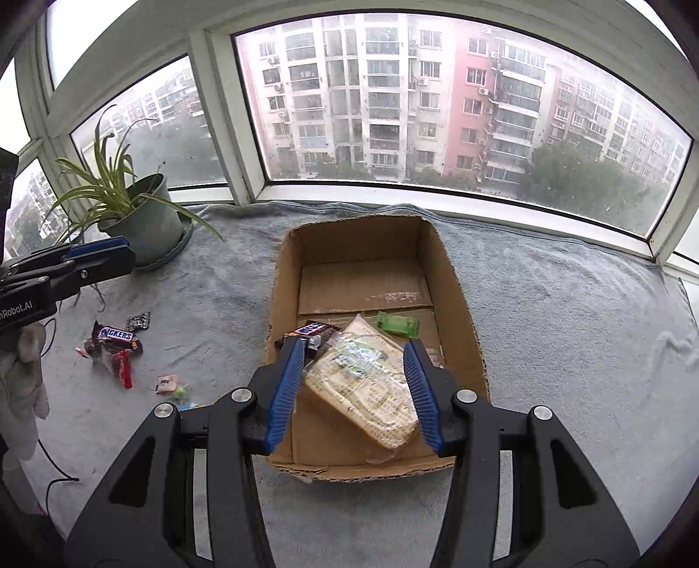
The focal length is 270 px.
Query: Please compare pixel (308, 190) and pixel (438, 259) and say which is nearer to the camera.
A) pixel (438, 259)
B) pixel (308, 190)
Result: A
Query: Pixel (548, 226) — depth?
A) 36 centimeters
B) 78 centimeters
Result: A
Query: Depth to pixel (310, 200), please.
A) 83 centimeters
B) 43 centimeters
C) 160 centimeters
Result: B
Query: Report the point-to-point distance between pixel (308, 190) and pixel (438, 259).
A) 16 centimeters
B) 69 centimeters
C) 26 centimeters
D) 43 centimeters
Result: C
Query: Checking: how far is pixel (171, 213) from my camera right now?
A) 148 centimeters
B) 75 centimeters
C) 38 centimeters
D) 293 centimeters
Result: C
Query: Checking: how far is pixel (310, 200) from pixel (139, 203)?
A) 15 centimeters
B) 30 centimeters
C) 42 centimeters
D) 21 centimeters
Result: B
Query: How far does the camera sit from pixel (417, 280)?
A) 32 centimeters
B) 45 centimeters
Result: A
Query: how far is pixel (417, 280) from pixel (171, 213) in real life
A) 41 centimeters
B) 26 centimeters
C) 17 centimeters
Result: A
